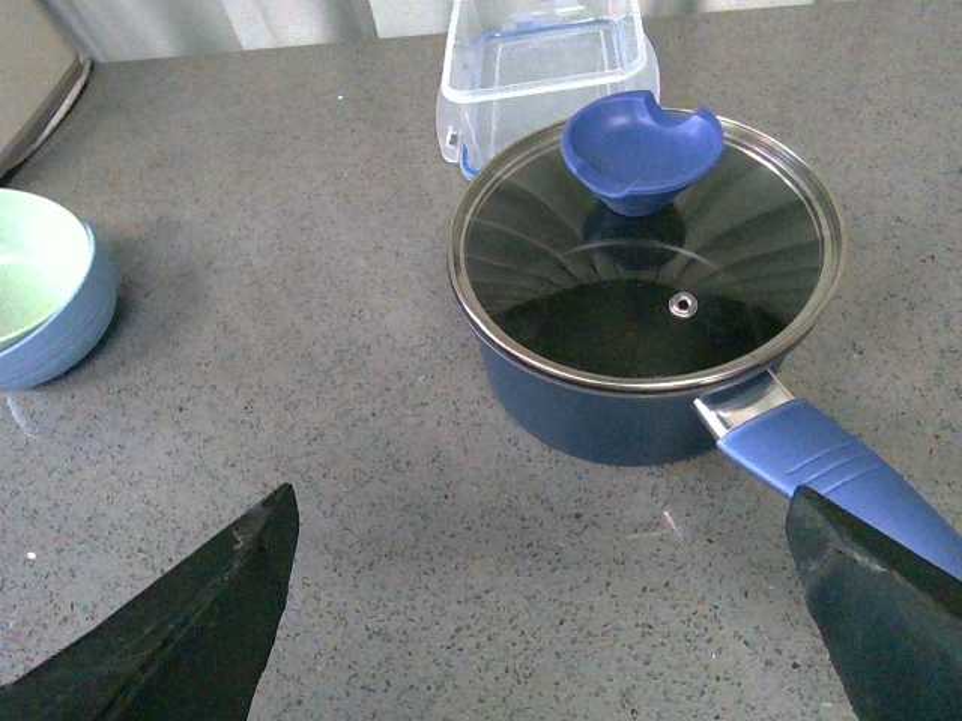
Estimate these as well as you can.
> After a horizontal flip (left swapped with right), which half of the image would the part of the green bowl at (x=45, y=248) be in, right or left? Return JSON.
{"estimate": "right"}
> Would you be wrong to say the blue bowl at (x=636, y=153) is in neither the centre nor the left of the picture? Return JSON.
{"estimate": "no"}
> If a crop mistakenly cut the blue bowl at (x=636, y=153) out of the photo, which half was kept, left or right? Return JSON.
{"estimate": "left"}
